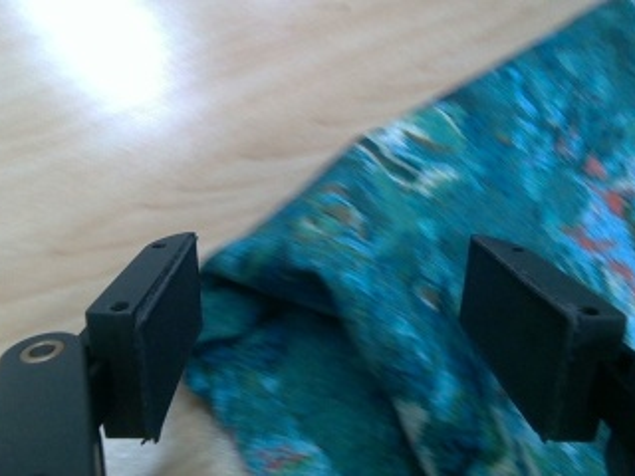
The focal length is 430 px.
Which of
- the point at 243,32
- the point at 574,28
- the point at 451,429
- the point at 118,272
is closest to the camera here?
the point at 451,429

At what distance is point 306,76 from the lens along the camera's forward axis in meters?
0.17

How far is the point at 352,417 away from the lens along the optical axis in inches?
3.90

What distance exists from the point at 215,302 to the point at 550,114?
0.12m

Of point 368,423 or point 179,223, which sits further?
point 179,223

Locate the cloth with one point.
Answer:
(342, 328)

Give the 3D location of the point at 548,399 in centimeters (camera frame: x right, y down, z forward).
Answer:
(3.7, 2.6, 7.0)

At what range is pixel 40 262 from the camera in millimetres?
116

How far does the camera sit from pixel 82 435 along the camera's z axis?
0.05m

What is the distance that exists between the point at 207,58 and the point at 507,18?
13.7cm

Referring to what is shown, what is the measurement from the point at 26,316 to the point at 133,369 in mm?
66

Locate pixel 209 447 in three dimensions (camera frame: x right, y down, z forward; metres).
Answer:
(-0.025, 0.048, 0.096)

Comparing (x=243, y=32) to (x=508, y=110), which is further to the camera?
(x=243, y=32)

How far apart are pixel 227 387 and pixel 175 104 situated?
104 millimetres

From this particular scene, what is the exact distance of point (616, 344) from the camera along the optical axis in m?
0.07

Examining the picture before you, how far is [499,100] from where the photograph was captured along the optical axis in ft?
0.44

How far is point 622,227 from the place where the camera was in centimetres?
12.9

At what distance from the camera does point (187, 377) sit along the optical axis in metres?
0.10
